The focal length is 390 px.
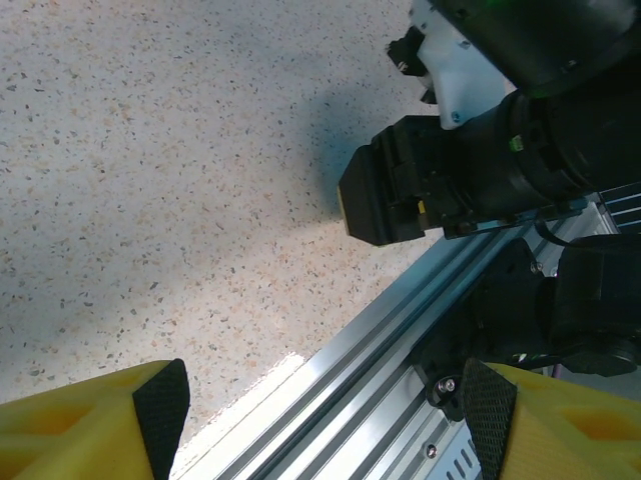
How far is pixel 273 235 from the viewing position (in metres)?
0.270

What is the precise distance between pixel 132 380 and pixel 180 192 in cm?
18.3

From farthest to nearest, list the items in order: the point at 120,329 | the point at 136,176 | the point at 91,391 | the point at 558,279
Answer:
the point at 558,279 → the point at 136,176 → the point at 120,329 → the point at 91,391

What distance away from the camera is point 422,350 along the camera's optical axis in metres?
0.307

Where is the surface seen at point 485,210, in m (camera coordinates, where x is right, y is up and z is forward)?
(0.086, 0.015, 0.204)

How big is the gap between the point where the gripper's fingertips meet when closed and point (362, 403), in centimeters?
20.7

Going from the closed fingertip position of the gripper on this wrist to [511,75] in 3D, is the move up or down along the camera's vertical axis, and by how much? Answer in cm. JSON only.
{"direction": "up", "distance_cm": 9.3}

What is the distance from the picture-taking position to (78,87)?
0.226 m

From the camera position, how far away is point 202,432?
222 millimetres

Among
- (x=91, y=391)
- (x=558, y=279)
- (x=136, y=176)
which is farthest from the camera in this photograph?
(x=558, y=279)

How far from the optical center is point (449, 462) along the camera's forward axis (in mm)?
305

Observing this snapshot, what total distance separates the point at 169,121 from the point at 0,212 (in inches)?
4.14

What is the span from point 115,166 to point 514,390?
0.759 feet

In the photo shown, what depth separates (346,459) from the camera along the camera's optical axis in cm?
26.4

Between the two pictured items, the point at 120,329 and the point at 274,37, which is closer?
the point at 120,329

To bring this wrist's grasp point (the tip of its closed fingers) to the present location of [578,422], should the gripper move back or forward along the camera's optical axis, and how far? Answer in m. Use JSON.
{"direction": "back", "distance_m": 0.023}

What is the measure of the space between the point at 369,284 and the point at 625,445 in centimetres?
24.7

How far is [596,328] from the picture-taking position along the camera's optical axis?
0.243m

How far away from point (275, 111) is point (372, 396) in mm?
223

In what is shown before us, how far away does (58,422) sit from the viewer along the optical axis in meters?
0.070

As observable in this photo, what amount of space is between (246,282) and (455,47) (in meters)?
0.186

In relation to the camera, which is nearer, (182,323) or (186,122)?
(182,323)

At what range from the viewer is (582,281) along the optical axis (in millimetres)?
259

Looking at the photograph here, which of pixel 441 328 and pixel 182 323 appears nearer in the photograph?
pixel 182 323

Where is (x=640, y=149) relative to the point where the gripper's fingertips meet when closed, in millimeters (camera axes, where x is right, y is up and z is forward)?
(113, 66, 44)

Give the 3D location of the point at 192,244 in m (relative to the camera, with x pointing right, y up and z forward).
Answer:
(-0.079, -0.003, 0.241)

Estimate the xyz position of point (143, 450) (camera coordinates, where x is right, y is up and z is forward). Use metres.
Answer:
(-0.033, -0.040, 0.073)
